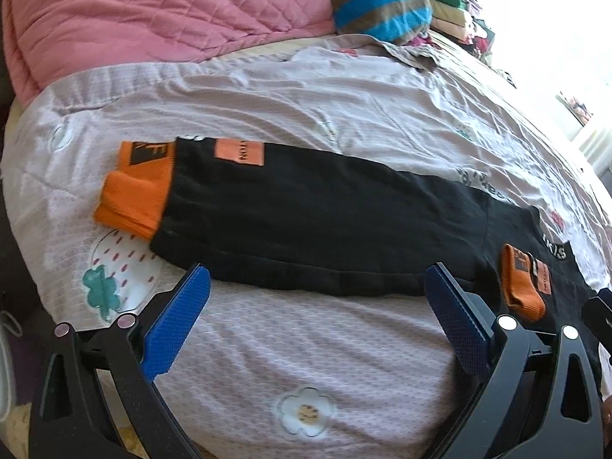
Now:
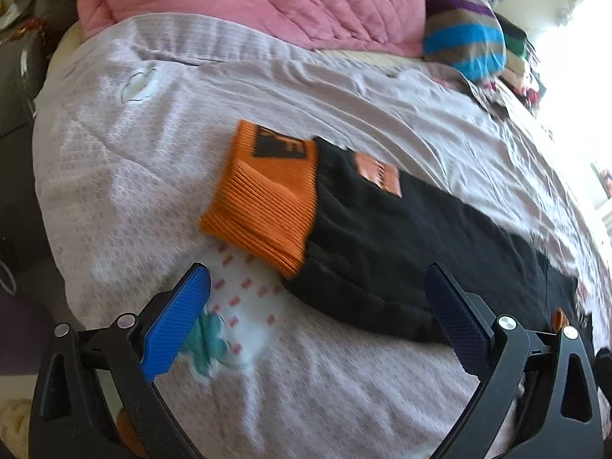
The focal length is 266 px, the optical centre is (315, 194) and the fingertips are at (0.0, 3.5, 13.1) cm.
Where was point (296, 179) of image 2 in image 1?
[158, 173]
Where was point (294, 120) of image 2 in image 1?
[171, 128]
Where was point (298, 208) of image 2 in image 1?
[155, 193]
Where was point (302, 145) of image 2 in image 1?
[165, 146]
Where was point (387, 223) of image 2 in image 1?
[240, 190]
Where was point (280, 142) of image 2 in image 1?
[149, 149]
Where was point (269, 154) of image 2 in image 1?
[141, 160]
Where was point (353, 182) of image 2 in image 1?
[207, 164]
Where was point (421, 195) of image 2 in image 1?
[292, 160]
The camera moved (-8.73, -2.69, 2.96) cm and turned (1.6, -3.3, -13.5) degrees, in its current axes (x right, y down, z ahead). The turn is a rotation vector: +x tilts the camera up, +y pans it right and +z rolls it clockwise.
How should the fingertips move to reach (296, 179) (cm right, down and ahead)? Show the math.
Same point in image 1: (158, 173)
Lens distortion: too large to triangulate
Depth by eye ≈ 14.3 cm
Right of the camera = (x - centre x) * depth / focal length = (296 - 315) * 14.3 / 266 = -1.0 cm
Down from the camera = (y - centre y) * depth / focal length = (179 - 194) * 14.3 / 266 = -0.8 cm
From the fingertips = (right, down, depth) - fingertips = (-1.0, -0.8, 14.3) - (0.0, 3.5, 13.1) = (-1.0, -4.3, 1.2) cm
Would closing now pinch that exact spot? no
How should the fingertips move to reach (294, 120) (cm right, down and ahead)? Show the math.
Same point in image 1: (171, 128)
Lens distortion: too large to triangulate
Depth by eye ≈ 19.4 cm
Right of the camera ≈ -1.6 cm
Down from the camera ≈ -5.6 cm
From the fingertips = (right, down, depth) - fingertips = (-1.6, -5.6, 19.4) - (0.0, 3.5, 13.1) = (-1.6, -9.1, 6.3) cm
Would closing now pinch that exact spot? no
